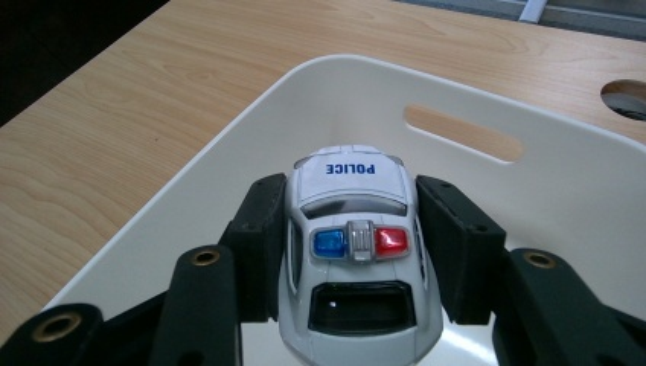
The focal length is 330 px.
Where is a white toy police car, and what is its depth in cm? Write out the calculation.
Pixel: (360, 305)
Endpoints: (285, 254), (427, 254)
Apparent size = 427 − 285 = 142 px
True size ≈ 3.5 cm
Depth = focal length × true size ÷ apparent size = 330 × 3.5 ÷ 142 = 8.1 cm
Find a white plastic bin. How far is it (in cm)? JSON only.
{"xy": [564, 195], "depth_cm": 18.1}
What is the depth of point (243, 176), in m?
0.200
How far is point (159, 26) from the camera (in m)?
0.429
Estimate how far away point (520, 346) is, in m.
0.062
